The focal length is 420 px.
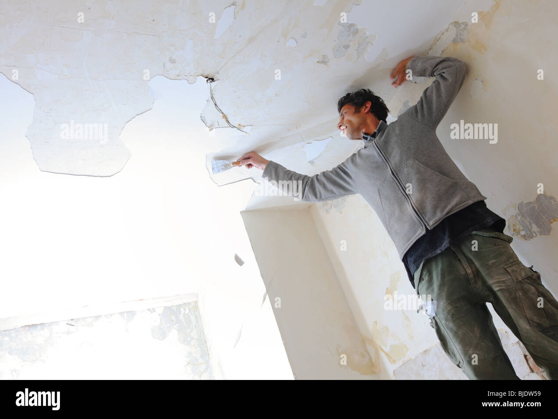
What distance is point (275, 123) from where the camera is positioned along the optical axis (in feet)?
6.63

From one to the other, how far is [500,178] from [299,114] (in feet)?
3.08

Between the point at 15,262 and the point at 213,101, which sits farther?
the point at 15,262

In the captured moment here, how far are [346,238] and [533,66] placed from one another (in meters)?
1.51

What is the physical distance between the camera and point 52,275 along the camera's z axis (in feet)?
8.37

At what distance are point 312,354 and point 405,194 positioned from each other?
133cm

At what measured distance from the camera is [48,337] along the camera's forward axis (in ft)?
9.51

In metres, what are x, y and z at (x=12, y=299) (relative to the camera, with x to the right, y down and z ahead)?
(-1.66, 0.56, 2.59)

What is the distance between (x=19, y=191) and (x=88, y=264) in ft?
2.62

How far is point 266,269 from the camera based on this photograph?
2629 mm

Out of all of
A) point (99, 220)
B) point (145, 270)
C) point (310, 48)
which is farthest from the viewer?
point (145, 270)

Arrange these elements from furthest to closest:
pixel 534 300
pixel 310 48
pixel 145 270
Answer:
pixel 145 270 → pixel 310 48 → pixel 534 300

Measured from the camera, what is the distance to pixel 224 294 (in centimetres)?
300

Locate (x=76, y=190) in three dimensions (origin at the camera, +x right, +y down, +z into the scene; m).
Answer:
(-0.99, -0.09, 2.04)

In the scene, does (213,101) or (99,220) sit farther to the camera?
(99,220)

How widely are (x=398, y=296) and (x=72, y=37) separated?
2015mm

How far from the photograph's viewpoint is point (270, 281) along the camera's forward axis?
2601 mm

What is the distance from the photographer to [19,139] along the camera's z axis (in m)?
1.66

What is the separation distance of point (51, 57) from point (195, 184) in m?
1.02

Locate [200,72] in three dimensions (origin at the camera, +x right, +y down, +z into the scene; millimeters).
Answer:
(-309, -536, 1627)

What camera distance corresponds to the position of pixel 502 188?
5.76 feet

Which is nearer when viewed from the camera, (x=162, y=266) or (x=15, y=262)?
(x=15, y=262)

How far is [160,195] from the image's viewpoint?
232 centimetres
